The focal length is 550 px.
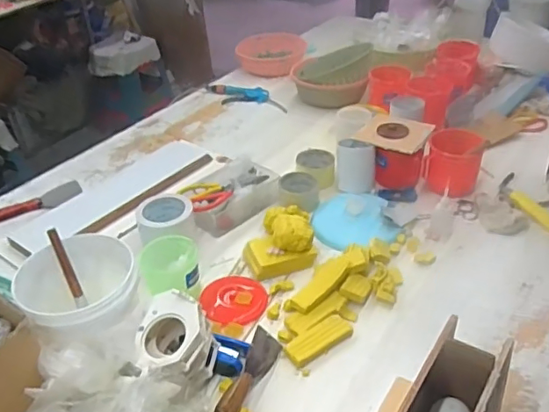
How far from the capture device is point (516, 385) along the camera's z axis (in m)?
0.827

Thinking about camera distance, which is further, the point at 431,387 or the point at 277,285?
the point at 277,285

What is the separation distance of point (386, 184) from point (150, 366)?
2.283 ft

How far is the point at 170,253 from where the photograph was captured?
3.247ft

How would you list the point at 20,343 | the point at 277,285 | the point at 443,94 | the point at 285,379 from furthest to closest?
the point at 443,94 → the point at 277,285 → the point at 285,379 → the point at 20,343

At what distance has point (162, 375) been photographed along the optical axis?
736 mm

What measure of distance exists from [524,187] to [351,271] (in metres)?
0.529

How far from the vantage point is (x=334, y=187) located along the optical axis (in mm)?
1251

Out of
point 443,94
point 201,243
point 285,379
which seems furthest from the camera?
point 443,94

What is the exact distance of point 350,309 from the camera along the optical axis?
949 millimetres

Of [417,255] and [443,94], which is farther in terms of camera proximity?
[443,94]

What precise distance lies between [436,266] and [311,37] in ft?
3.926

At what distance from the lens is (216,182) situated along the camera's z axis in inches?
48.01

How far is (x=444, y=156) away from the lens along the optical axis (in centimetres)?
120.2

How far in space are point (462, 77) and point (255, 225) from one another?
72.3cm

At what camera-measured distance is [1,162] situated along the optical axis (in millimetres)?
2572

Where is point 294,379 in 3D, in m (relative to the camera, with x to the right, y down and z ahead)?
(0.031, 0.267, 0.850)

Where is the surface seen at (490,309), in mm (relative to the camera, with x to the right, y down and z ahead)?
(374, 180, 955)

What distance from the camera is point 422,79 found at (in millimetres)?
1471

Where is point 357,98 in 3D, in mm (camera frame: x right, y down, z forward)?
(235, -302, 1564)

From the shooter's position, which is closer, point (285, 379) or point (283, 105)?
point (285, 379)

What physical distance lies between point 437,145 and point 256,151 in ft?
1.467

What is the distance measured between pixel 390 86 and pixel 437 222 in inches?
20.96
